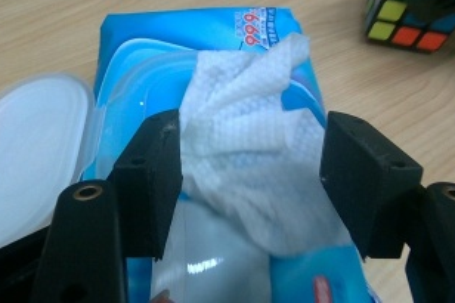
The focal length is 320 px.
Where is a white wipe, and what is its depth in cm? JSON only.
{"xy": [251, 144], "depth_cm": 12.7}
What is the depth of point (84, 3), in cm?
29.8
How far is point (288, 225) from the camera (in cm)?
11.1
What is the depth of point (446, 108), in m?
0.223
